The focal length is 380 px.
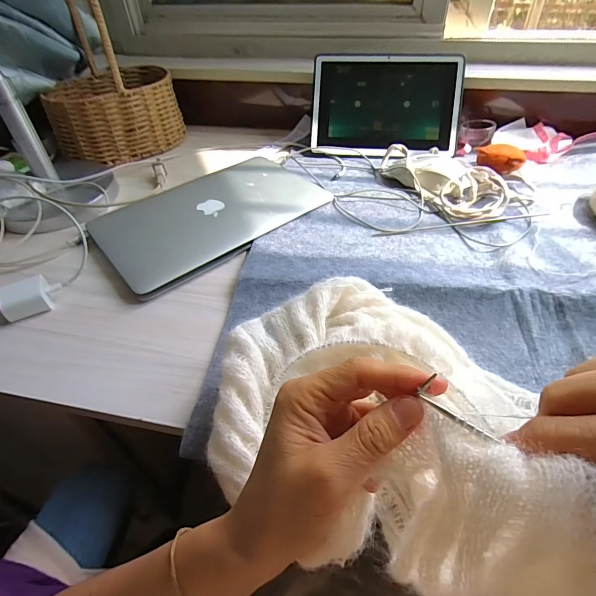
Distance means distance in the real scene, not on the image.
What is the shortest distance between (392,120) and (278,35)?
0.960 ft

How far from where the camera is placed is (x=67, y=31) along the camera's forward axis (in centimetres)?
64.7

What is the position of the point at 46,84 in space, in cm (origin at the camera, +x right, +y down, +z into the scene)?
(-41.2, -35.0, 62.6)

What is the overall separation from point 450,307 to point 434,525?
0.252m

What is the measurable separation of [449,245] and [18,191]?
59.8 cm

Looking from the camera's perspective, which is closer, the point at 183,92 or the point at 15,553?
the point at 15,553

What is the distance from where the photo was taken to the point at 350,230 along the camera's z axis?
1.665 ft

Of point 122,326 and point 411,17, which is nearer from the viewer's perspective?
point 122,326

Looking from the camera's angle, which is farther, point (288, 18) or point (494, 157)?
point (288, 18)

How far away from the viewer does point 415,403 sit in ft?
0.579

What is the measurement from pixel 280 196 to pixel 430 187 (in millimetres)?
215

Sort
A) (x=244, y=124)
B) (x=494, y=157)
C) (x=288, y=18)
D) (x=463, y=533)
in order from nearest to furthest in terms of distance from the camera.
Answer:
(x=463, y=533) → (x=494, y=157) → (x=288, y=18) → (x=244, y=124)

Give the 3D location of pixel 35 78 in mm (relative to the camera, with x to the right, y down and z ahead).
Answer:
(-422, -352, 615)

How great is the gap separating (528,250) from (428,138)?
28.0 cm

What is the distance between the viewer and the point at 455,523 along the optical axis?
0.553ft

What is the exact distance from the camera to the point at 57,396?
36.3 centimetres

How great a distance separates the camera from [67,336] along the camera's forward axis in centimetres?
40.4

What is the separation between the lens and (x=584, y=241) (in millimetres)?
473

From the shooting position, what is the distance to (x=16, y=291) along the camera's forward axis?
420 millimetres

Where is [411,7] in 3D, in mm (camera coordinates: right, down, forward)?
(195, -498, 657)

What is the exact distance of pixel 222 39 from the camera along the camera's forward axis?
0.741 m

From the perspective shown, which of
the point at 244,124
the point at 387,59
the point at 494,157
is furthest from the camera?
the point at 244,124

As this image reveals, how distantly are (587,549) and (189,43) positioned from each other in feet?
3.023
